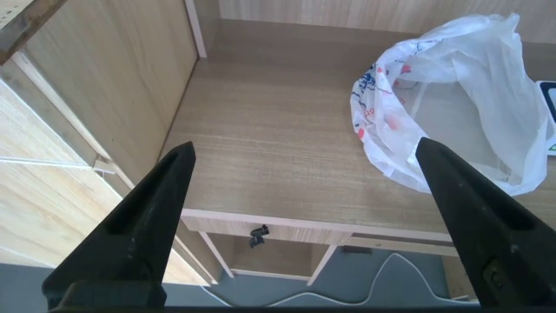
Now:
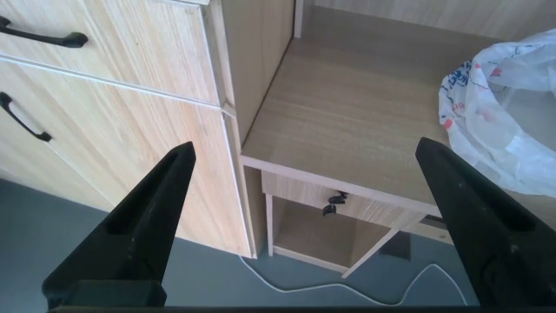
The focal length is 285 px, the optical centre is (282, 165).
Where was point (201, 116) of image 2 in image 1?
[75, 176]
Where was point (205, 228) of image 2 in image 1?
hidden
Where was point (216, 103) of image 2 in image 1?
[83, 162]
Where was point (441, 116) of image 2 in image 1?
[355, 125]
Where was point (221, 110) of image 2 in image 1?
[94, 169]
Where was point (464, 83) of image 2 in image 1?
[373, 87]
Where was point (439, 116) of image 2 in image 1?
[353, 124]
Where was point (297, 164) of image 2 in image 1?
[206, 204]
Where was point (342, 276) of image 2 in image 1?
[307, 283]
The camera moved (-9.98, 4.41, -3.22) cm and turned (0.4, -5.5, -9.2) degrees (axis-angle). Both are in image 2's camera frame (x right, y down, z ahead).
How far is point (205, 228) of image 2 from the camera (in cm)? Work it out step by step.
In image 1: hidden, so can't triangulate
Depth ≈ 79.0 cm
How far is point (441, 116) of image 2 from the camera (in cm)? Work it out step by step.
In image 1: (355, 125)
Lens distortion: small
With the camera's turn undone = (355, 125) rotated by (-0.4, 5.5, 9.2) degrees = (390, 141)
Shift in x = 390 − 441 = -51 px
Pixels from centre = 390 − 282 = 108 px
Depth = (focal length × move right − pixels from centre × move ahead) / shift = (285 × (-9.98) − 108 × (-3.22)) / (-51) = (-2844.3 − (-347.76)) / (-51) = -2496.54 / (-51) = 49.0 cm
